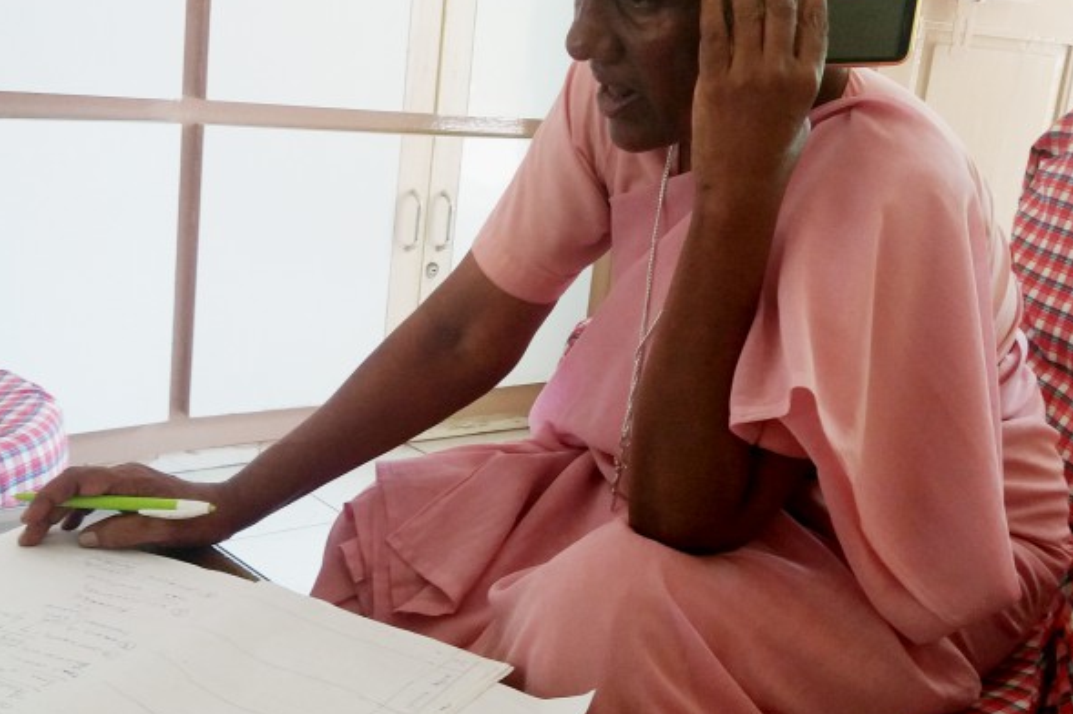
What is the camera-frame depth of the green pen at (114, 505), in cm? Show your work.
Edges: (16, 497), (214, 509)
True size across the view: about 13.7 cm
Apparent size = sqrt((214 - 16)^2 + (509 - 497)^2) = 198 px
Focal length: about 1320 px
Depth = focal length * true size / apparent size = 1320 * 13.7 / 198 = 91.3 cm
